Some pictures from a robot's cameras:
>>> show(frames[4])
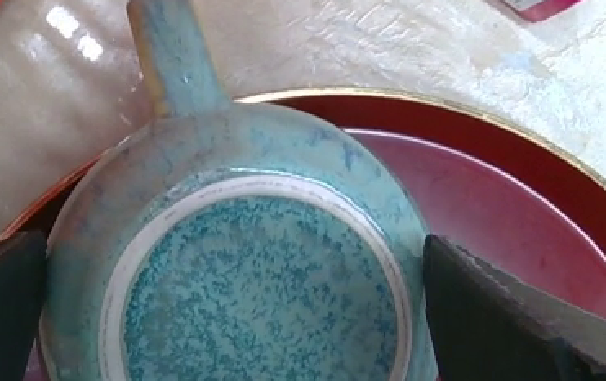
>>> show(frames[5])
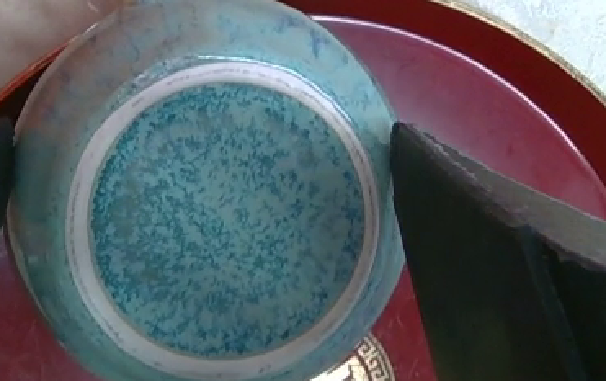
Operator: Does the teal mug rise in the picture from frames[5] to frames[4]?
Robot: no
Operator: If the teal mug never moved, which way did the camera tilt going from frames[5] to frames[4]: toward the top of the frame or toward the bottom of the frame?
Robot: toward the top of the frame
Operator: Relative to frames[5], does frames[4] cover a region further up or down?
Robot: up
